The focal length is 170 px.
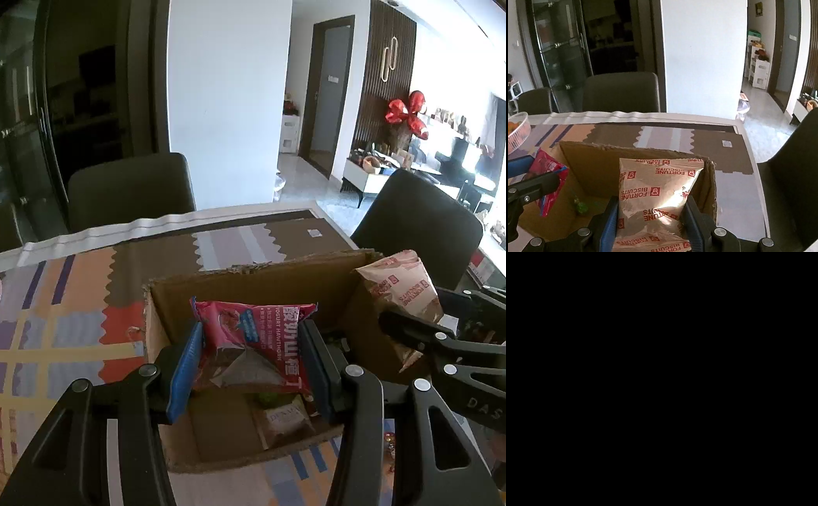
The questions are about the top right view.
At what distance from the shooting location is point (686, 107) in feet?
4.523

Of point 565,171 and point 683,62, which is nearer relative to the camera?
point 565,171

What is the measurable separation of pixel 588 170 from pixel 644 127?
0.289 meters

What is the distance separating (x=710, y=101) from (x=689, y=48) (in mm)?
455

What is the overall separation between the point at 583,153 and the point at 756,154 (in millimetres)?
1618

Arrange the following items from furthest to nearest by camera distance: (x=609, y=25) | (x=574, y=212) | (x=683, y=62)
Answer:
(x=609, y=25)
(x=683, y=62)
(x=574, y=212)

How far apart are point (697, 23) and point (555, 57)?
145.1cm

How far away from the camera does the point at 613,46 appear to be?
9.874 feet

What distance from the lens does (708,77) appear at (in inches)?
47.52

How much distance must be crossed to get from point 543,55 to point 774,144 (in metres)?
2.751

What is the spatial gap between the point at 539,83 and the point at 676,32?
1.618 metres

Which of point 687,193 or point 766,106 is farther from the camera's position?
point 766,106

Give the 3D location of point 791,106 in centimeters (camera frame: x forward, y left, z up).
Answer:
(190.3, -187.0, 37.4)

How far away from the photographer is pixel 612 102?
2.332ft

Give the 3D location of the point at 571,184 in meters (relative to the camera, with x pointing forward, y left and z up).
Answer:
(0.253, 0.165, -0.100)

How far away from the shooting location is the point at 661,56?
3.881 ft

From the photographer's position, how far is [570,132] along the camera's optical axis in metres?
0.520

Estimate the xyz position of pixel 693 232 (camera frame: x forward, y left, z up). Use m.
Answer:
(0.076, -0.018, -0.056)

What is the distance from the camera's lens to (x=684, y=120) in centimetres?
54.7

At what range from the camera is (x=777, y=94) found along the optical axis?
2704mm

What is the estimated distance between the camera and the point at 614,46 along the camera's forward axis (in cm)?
298.9

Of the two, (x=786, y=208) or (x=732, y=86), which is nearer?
(x=786, y=208)

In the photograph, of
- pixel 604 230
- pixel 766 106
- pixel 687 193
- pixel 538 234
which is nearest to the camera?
pixel 604 230
